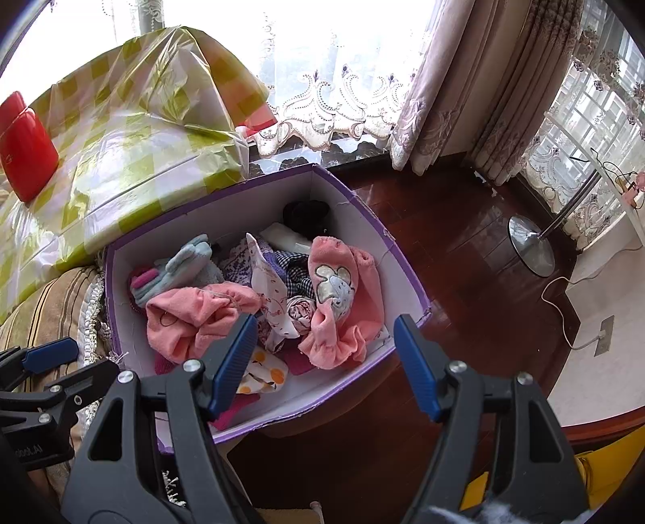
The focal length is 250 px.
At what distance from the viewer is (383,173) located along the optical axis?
1.239m

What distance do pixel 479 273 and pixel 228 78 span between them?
117.6cm

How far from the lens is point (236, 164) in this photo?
0.893ft

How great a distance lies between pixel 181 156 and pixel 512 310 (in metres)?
1.305

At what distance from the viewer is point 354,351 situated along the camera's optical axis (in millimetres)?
252

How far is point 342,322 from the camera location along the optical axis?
259 mm

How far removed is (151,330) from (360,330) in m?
0.224

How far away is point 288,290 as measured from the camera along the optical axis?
0.264 meters

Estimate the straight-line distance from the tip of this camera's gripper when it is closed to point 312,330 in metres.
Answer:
0.115

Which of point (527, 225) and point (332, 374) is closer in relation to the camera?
point (332, 374)

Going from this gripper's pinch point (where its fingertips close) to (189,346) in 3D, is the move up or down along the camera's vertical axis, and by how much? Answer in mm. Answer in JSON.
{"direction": "down", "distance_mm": 52}

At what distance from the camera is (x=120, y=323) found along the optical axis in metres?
0.189

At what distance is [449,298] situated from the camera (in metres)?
0.906

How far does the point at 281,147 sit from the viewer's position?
1019mm

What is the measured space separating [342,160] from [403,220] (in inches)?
15.55

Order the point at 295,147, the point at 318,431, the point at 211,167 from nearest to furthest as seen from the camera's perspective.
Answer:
the point at 211,167, the point at 318,431, the point at 295,147

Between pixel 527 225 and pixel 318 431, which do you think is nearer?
pixel 318 431

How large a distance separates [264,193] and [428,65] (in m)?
0.842

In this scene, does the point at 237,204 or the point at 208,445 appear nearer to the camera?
the point at 208,445

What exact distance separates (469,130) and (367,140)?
0.622 meters

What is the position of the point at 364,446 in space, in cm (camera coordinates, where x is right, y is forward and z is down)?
(12.0, 59.9, 60.8)

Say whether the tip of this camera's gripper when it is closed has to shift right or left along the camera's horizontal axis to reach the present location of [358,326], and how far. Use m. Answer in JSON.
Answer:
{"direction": "right", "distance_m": 0.036}

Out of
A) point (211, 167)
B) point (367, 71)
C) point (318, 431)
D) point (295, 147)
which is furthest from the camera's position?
point (295, 147)

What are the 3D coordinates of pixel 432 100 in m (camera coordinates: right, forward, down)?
(0.410, 0.759, -0.584)

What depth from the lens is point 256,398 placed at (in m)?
0.254

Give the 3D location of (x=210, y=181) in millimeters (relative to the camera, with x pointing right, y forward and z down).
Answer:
(-128, 248, -79)

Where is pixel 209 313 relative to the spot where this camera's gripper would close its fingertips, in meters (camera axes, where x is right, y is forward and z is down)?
(-0.106, 0.071, 0.018)
